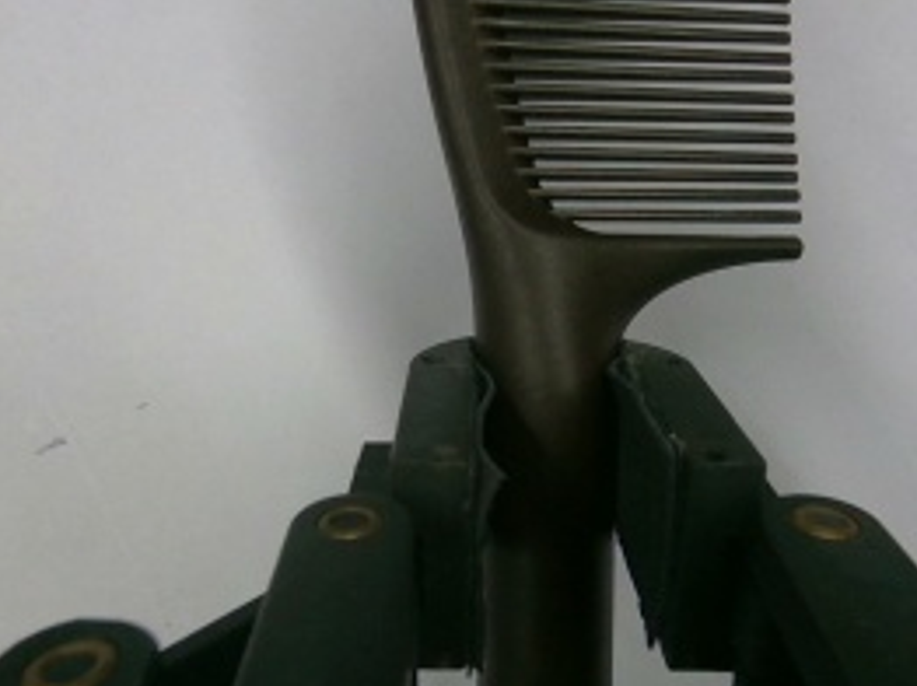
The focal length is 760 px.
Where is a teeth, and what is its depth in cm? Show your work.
Location: (635, 40)
Endpoints: (494, 84), (791, 79)
Size in the image = √((791 − 494)² + (84 − 79)²) = 297 px
Actual size ≈ 3.7 cm
Distance from the camera = focal length × actual size ÷ size in the image = 760 × 3.7 ÷ 297 = 9.5 cm
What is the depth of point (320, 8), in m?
0.163
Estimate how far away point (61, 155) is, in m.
0.159
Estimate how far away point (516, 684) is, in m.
0.092
